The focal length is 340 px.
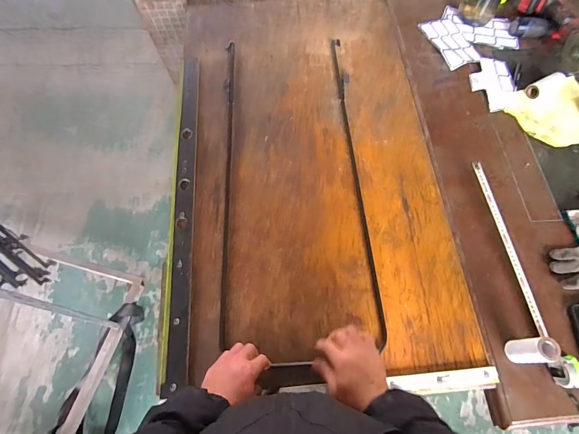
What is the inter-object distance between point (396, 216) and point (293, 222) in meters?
0.243

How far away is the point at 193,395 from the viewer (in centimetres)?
51.4

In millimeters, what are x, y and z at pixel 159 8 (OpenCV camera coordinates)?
(-432, -696, 1157)

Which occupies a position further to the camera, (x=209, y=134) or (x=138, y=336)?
(x=138, y=336)

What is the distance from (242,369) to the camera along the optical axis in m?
0.579

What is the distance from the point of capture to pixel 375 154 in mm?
877

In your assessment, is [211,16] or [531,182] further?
[211,16]

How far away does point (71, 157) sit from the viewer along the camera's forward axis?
1.768m

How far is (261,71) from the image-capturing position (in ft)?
3.254

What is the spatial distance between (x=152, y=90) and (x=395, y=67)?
1423 millimetres

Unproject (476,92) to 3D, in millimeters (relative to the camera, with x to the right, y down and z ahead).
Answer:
(535, -356, 969)

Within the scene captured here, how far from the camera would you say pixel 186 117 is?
3.002ft

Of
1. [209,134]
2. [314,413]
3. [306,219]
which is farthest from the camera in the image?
[209,134]

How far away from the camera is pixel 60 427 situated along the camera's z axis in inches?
46.13

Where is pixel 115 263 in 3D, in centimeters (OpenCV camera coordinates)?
(-76.9, 20.7, 154.7)

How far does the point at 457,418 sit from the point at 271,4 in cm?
162.0

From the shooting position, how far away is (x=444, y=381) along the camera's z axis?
2.134 feet

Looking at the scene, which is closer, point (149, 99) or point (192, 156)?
point (192, 156)

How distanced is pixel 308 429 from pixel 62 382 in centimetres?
138.2

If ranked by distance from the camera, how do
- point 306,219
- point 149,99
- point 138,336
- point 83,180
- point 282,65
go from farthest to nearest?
point 149,99
point 83,180
point 138,336
point 282,65
point 306,219

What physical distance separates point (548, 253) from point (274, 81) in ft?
2.656

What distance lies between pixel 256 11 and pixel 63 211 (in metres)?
1.266

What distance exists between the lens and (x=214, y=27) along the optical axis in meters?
1.065
